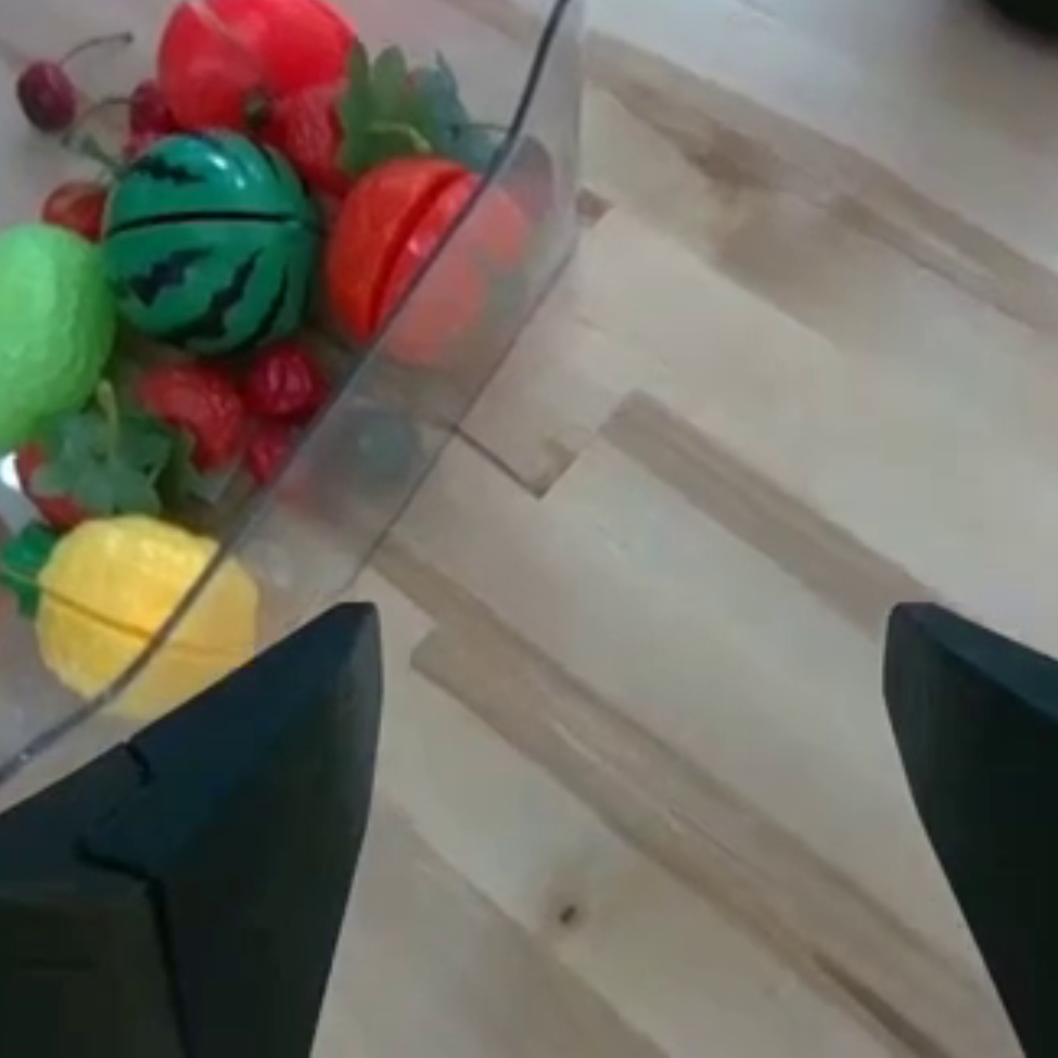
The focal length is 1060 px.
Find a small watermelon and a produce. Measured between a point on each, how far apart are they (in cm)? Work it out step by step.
Small watermelon: at (216, 232), depth ≈ 27.5 cm
Produce: at (99, 581), depth ≈ 25.3 cm
Gap across the image ≈ 9.1 cm
Depth gap = 27.5 - 25.3 = 2.2 cm
Straight-line distance = √(gap across the image² + depth gap²) = √(9.1² + 2.2²) = 9.4 cm
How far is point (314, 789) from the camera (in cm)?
8.2
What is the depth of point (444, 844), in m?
0.268
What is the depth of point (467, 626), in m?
0.287
